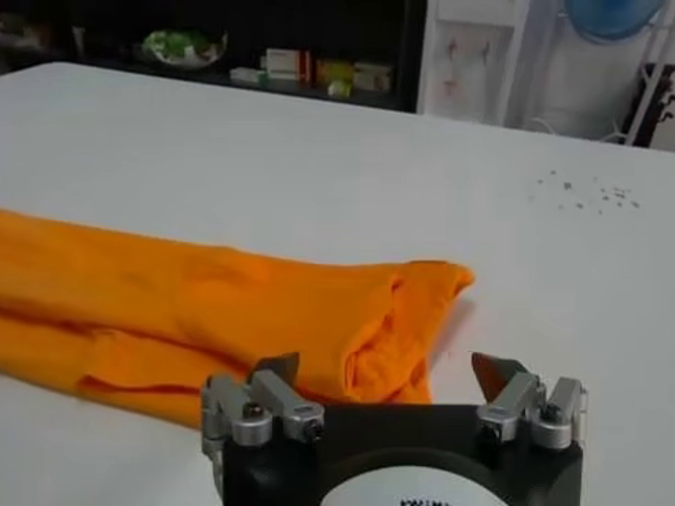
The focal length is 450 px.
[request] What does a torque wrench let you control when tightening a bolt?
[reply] It lets you control how much turning force is applied to the bolt.
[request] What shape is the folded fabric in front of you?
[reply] It is a long strip with a crumpled end.
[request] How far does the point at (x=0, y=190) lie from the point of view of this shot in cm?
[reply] 46.3cm
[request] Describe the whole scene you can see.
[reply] A bright orange cloth lies folded on a white surface, with its crumpled end near my open gripper. Small dark specks are scattered on the surface to the right. In the background there is a dark shelf holding a bowl and some small boxes, with a blue rounded object at the top right.
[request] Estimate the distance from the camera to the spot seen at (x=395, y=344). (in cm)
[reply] 28.9cm
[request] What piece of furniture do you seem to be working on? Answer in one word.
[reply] Table
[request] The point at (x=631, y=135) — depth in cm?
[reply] 138.9cm
